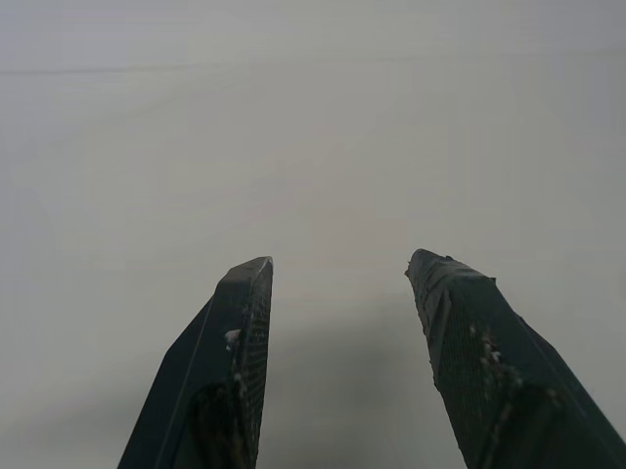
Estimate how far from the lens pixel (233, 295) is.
74mm from the camera.
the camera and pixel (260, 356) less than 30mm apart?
No.
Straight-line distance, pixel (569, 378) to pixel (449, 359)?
Close to 21mm.
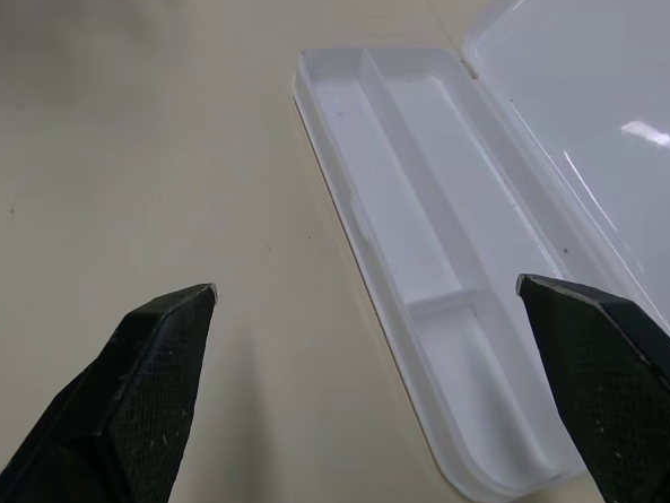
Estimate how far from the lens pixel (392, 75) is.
228mm from the camera.
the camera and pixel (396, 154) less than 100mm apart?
No.
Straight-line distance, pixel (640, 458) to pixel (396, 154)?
Close to 159mm.
